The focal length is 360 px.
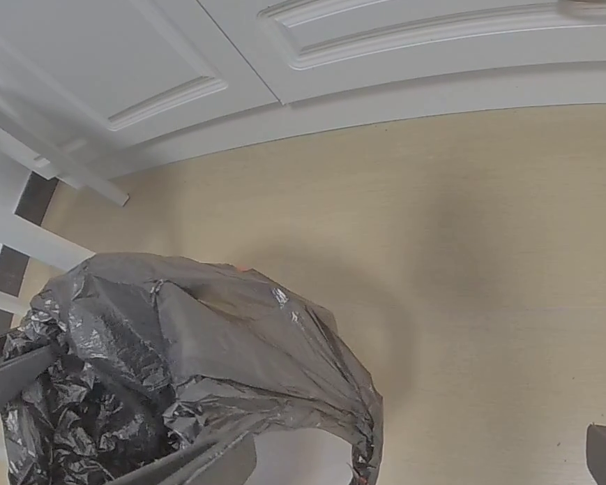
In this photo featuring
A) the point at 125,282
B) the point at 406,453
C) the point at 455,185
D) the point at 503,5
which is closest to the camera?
the point at 125,282

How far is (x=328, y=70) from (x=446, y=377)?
0.364 meters

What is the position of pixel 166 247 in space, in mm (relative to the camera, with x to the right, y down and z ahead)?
(-240, 8, 643)

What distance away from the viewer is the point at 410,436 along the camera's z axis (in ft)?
1.039

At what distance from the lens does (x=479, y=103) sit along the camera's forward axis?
40.0 cm

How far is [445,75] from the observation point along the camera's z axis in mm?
375

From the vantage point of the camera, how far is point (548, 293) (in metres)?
0.293

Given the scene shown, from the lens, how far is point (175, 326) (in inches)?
7.22

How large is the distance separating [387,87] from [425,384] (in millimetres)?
348

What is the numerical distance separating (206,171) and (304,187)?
23.6cm

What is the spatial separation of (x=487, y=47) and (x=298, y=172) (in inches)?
12.18

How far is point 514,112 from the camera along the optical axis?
0.386 meters

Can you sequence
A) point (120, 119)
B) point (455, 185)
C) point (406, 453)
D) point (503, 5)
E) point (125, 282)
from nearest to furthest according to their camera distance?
point (125, 282)
point (503, 5)
point (406, 453)
point (455, 185)
point (120, 119)

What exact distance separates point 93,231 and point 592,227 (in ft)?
3.153

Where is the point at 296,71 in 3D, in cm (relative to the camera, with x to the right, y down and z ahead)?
(-1.5, -20.4, 42.2)

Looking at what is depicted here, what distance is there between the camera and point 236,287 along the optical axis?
0.759 ft

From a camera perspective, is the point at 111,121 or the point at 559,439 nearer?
the point at 559,439

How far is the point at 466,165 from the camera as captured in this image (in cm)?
39.5

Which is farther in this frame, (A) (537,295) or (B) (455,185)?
(B) (455,185)

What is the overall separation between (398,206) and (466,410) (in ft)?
0.798

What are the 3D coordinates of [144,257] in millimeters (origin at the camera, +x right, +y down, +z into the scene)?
(-100, 9, 229)

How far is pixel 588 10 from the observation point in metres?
0.228

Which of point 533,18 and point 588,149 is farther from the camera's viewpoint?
point 588,149
